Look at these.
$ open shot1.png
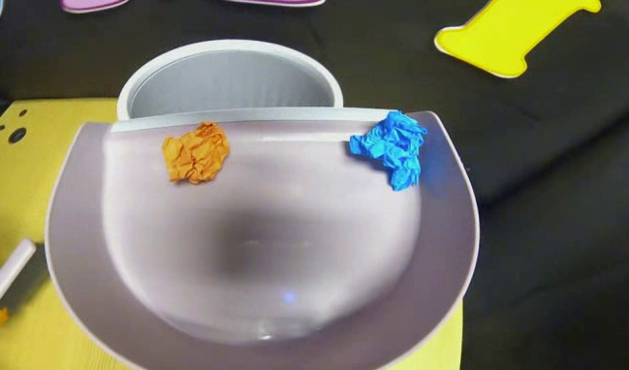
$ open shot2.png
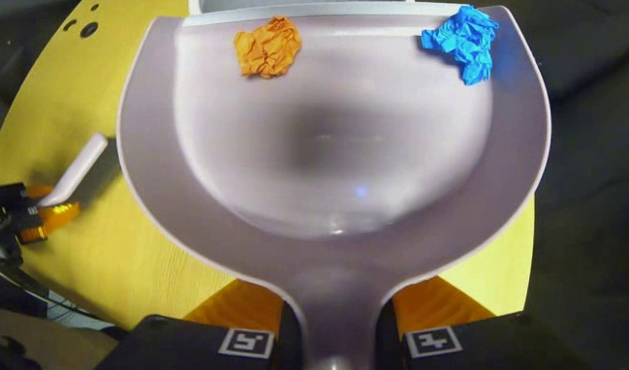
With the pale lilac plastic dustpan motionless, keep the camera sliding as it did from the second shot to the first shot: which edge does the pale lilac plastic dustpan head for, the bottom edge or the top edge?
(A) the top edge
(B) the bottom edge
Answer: (B) the bottom edge
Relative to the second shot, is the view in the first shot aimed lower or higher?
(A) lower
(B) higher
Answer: (B) higher
